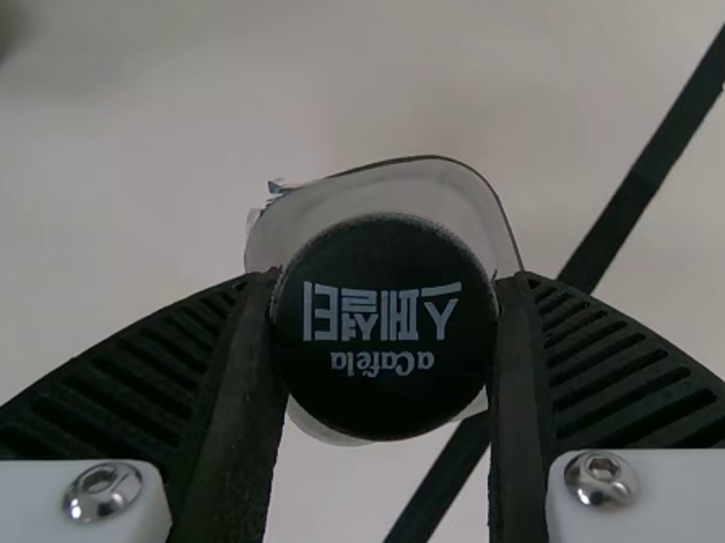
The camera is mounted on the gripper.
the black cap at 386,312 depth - 4.1 inches
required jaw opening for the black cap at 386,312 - 1.4 inches
